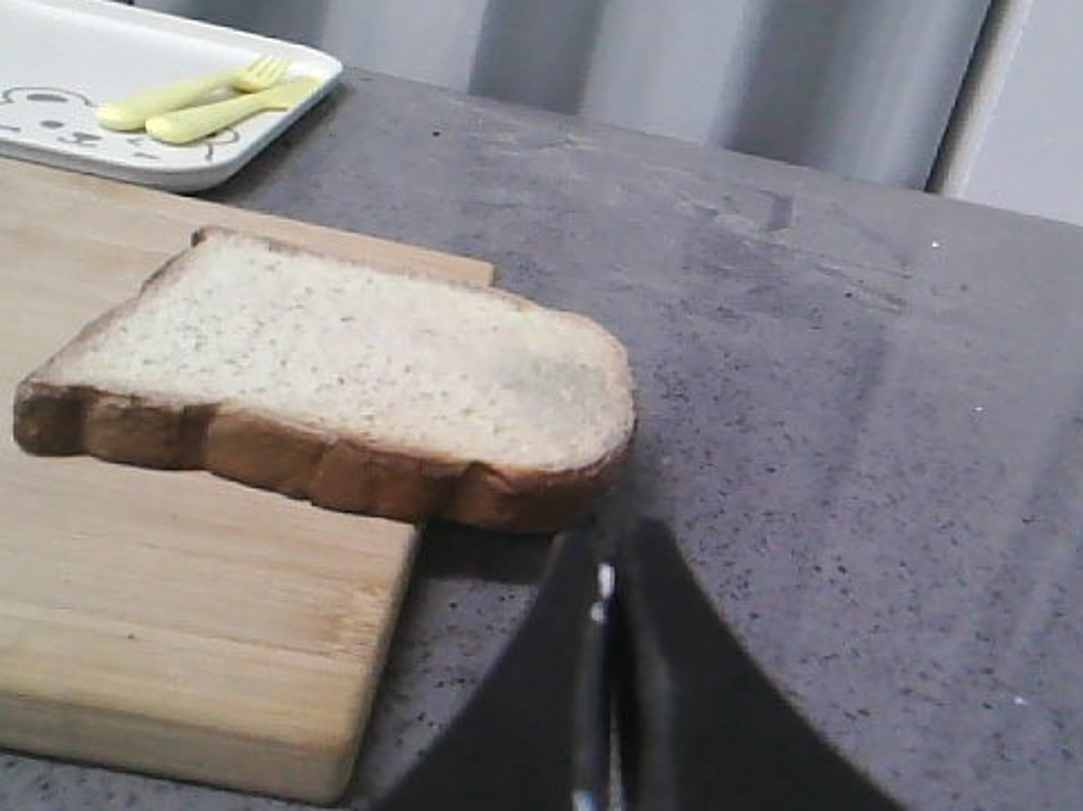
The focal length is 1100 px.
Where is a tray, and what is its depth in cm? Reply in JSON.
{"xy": [5, 63], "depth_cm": 54.6}
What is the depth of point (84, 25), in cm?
64.1
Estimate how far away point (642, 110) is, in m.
0.741
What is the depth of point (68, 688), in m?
0.192
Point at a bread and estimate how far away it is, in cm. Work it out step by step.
Pixel: (357, 388)
Opposite edges: (82, 333), (631, 434)
Span in the image = sqrt((631 - 82)**2 + (434 - 333)**2) = 558 px
Real span ~ 13.6 cm
Depth = focal length * real span / span in the image = 1100 * 13.6 / 558 = 26.8 cm
